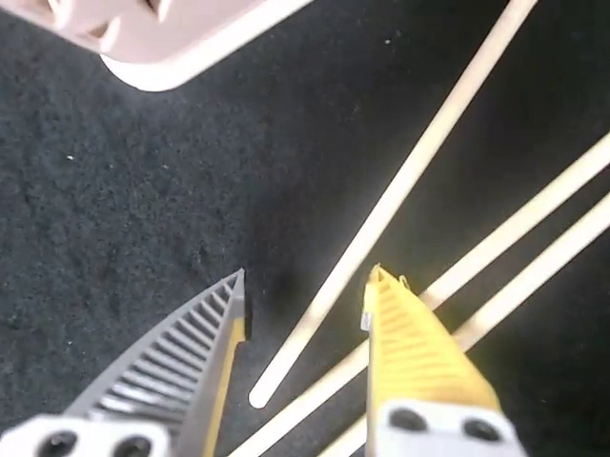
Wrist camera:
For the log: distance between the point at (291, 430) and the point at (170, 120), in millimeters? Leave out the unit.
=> 108
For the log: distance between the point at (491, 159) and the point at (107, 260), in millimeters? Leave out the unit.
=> 127
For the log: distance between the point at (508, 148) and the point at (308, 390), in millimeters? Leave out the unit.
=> 94
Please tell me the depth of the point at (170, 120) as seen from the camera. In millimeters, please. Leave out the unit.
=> 144
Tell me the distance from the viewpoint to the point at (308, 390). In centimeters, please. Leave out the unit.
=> 13.6
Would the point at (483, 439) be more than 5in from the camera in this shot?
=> no
